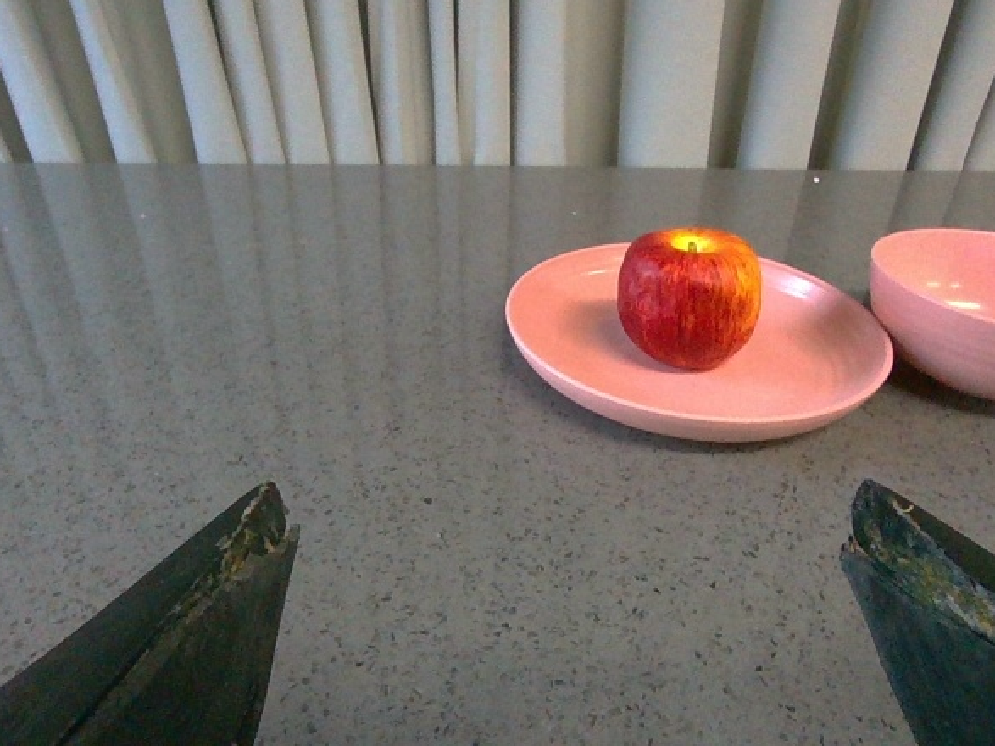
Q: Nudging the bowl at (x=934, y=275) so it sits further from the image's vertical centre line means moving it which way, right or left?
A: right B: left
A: A
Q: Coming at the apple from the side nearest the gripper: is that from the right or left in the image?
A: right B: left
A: B
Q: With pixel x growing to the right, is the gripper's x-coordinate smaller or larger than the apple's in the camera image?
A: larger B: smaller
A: B
